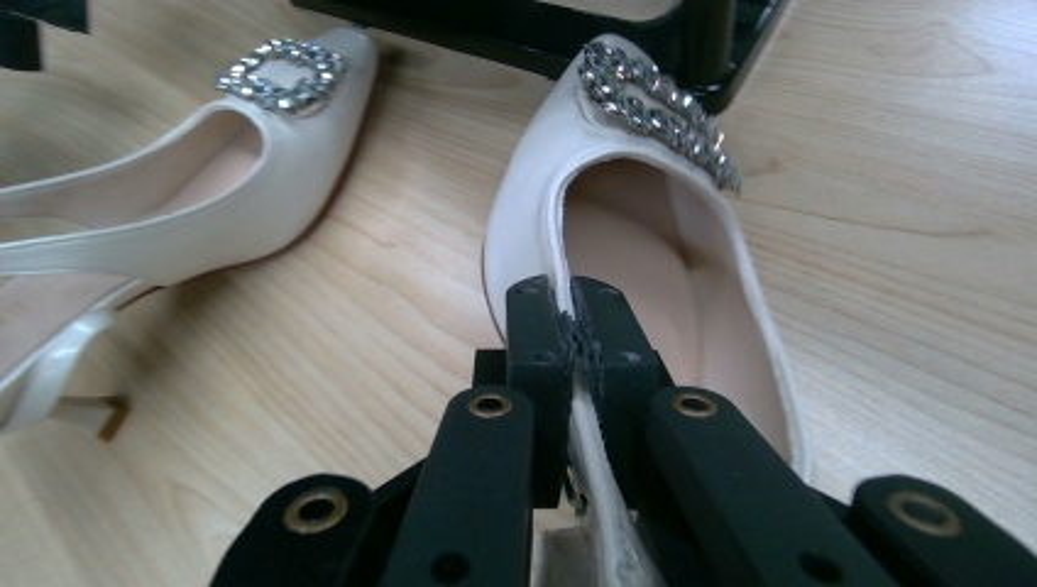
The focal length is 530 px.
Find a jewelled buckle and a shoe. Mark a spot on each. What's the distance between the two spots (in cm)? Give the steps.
Jewelled buckle: pixel (624, 81), depth ≈ 16.3 cm
Shoe: pixel (189, 189), depth ≈ 25.1 cm
Offset across the image ≈ 18.9 cm
Depth offset = 25.1 − 16.3 = 8.8 cm
Distance = √(offset across the image² + depth offset²) = √(18.9² + 8.8²) = 20.8 cm
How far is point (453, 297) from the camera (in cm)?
20.8
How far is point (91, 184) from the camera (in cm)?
21.5
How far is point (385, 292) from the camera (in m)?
0.218
